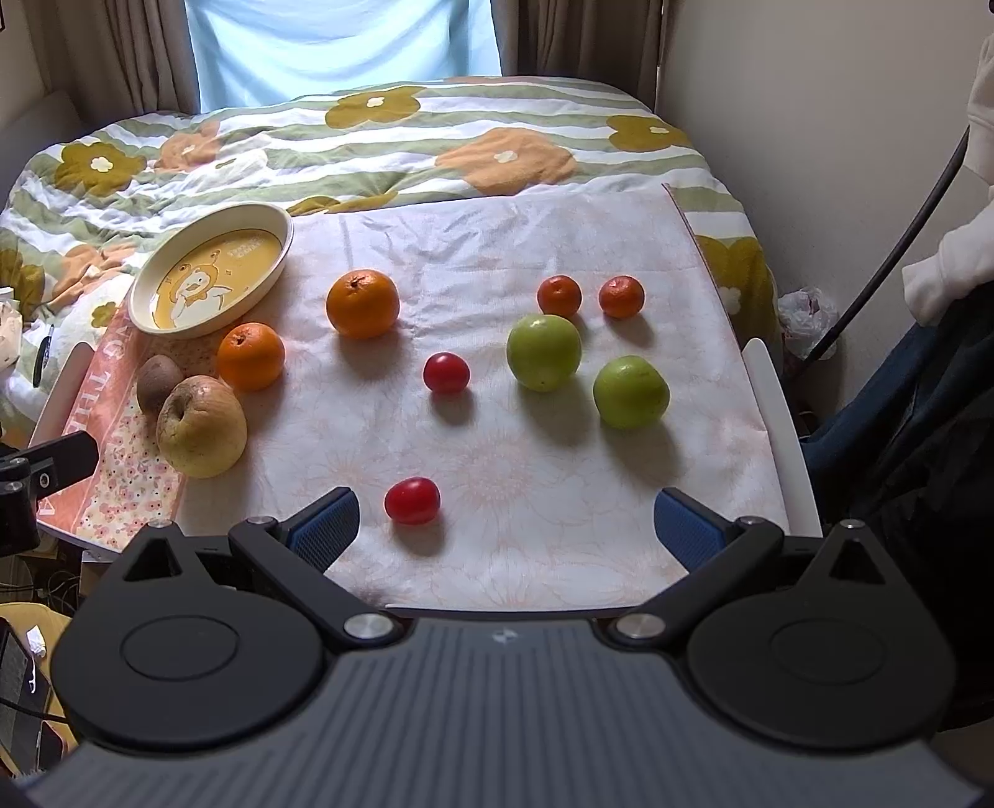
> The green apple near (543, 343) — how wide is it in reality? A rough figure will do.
Just about 5 cm.
